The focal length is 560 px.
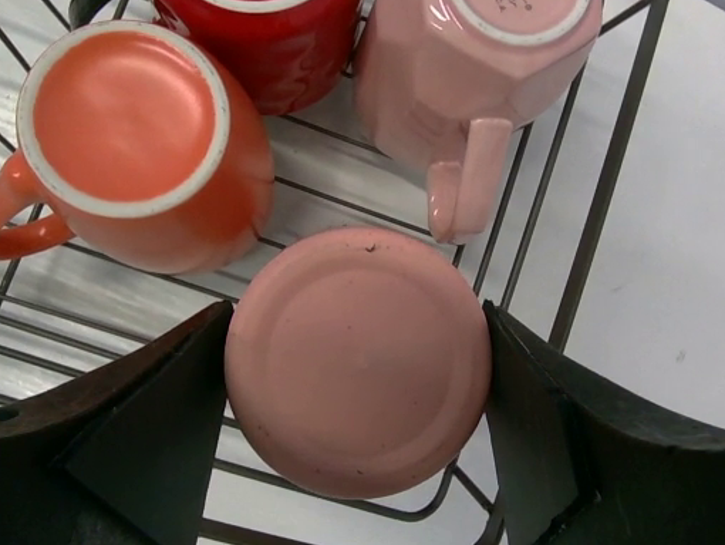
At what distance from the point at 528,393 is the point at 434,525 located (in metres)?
0.225

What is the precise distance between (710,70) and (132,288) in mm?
350

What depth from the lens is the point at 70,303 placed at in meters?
0.274

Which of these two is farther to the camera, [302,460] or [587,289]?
[587,289]

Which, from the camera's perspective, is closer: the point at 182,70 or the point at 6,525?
the point at 6,525

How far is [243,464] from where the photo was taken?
11.11 inches

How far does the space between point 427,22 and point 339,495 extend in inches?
5.21

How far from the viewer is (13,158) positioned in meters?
0.158

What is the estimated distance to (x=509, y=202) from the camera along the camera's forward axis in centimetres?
30.4

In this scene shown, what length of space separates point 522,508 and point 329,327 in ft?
0.173

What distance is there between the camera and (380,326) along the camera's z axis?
0.409ft

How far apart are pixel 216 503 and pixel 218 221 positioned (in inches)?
6.42

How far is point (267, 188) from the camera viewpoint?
21.5cm

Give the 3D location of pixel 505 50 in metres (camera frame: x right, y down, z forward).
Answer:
(0.043, -0.067, 0.163)

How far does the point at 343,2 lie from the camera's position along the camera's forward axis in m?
0.189

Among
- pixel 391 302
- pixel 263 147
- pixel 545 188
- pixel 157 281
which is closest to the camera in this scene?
pixel 391 302

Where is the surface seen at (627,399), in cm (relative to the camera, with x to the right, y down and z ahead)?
(4.1, 1.9, 8.5)

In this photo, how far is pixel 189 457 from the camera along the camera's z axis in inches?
4.50

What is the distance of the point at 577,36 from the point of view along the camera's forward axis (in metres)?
0.167

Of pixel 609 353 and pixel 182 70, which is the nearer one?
pixel 182 70

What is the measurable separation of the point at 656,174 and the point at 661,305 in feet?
0.248

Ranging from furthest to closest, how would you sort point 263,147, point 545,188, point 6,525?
point 545,188, point 263,147, point 6,525

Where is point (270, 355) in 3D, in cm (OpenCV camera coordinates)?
(-2.0, 1.8, 12.4)
